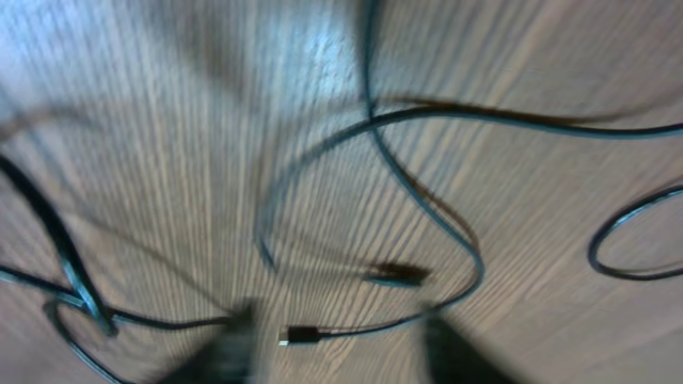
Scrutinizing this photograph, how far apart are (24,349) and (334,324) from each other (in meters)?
0.231

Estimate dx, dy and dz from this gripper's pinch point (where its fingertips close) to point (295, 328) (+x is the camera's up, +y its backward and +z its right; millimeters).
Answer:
(-72, -174, -36)

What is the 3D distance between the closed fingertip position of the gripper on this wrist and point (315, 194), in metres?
0.074

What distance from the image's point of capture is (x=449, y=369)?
0.060 metres

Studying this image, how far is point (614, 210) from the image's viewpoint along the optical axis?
7.64 inches

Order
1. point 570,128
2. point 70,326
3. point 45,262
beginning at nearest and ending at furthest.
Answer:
point 570,128 < point 45,262 < point 70,326

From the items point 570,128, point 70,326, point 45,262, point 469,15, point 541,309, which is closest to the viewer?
point 469,15

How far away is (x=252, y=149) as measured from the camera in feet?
0.454

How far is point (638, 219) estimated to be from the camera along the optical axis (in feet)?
0.667

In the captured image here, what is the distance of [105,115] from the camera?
12.1cm

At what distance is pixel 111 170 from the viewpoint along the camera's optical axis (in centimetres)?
13.9

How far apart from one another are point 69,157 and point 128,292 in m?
0.110

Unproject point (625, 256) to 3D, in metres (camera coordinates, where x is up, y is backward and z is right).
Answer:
(-0.044, -0.237, 0.196)

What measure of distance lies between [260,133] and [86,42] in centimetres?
5.9

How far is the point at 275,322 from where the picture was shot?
0.259 meters

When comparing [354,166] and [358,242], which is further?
[358,242]

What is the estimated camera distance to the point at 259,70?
114mm

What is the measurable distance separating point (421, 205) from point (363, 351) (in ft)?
0.684

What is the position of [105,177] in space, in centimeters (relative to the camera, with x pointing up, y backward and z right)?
(0.6, -14.2, -9.8)

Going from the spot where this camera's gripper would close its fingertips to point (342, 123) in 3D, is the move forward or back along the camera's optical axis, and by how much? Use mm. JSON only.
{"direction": "forward", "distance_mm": 37}

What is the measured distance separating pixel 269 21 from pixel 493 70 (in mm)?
78

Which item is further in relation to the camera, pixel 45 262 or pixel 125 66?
pixel 45 262

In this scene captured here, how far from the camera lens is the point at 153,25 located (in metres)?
0.101

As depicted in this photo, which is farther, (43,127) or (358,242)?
(358,242)

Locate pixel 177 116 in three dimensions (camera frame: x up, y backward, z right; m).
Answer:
(0.027, -0.124, -0.059)

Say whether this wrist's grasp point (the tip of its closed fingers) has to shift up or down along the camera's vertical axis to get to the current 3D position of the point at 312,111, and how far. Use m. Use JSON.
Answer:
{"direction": "up", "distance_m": 0.064}

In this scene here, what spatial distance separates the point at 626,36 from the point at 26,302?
0.325m
